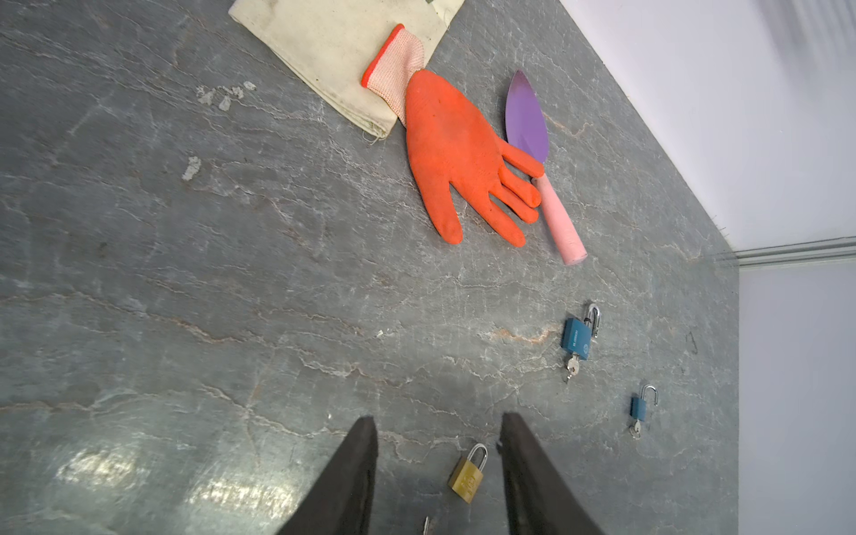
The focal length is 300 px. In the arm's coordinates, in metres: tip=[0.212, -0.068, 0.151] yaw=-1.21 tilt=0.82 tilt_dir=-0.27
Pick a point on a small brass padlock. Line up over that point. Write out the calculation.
Small brass padlock: pixel (465, 480)
Where the gripper would land: (321, 371)
Offset right in the image ≈ 0.117 m
Offset up in the image ≈ -0.090 m
Image right, in the arm's axes = (cos(yaw), sin(yaw)) = (cos(-1.21), sin(-1.21)) = (0.353, -0.936)
Image up, in the arm's axes = (-sin(yaw), cos(yaw)) = (0.936, 0.353)
Move = offset right * image right + offset up * image up = 0.117 * (0.353, -0.936) + (-0.090) * (0.936, 0.353) = (-0.043, -0.141) m
New position = tip + move = (0.212, -0.068) + (-0.043, -0.141) = (0.169, -0.209) m
Distance to move = sqrt((-0.043)^2 + (-0.141)^2) = 0.147 m
Already lined up (within 0.02 m)? 0.147 >= 0.02, so no
